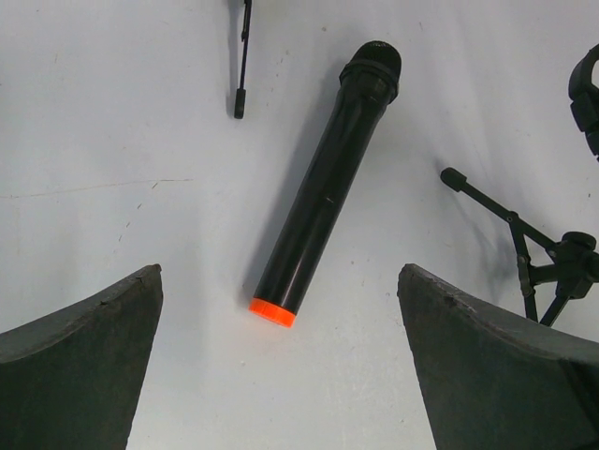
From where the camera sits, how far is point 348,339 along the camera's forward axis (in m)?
0.307

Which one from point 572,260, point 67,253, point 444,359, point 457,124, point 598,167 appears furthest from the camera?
point 598,167

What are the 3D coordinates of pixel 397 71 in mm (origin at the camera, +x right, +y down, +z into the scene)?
(80, -126, 333)

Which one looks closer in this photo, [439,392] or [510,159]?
[439,392]

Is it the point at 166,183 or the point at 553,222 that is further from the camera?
the point at 553,222

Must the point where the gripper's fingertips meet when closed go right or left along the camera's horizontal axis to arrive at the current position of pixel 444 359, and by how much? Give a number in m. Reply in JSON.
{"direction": "right", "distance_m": 0.046}

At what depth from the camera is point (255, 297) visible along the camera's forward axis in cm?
27.5

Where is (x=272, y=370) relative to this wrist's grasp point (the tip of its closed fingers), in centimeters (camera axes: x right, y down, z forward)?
(-1.2, 8.5, 13.8)

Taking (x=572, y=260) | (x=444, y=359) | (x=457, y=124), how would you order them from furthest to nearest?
(x=457, y=124), (x=572, y=260), (x=444, y=359)

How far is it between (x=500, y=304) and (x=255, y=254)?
21.5cm

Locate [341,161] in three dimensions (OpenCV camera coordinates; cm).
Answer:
(3.1, -4.7, 30.4)

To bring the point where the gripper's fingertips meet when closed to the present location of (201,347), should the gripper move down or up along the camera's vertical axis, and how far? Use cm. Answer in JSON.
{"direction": "down", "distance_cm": 6.6}

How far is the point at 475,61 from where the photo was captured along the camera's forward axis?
0.413 metres

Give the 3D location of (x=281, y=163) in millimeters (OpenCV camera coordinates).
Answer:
(-15, -50, 328)

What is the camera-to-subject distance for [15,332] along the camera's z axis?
8.6 cm

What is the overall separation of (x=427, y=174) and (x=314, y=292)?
0.495 feet

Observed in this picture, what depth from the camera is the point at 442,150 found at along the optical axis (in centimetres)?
37.4

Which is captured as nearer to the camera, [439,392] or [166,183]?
[439,392]

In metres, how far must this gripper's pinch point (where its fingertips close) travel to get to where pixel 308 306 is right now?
0.162

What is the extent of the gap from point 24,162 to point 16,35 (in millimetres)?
106

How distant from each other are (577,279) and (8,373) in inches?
13.31

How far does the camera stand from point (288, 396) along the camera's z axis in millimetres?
285

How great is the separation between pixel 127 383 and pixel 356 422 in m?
0.223

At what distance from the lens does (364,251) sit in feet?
1.077

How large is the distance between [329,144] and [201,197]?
0.105 m

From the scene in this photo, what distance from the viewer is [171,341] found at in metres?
0.274

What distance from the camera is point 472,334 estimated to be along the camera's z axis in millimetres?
93
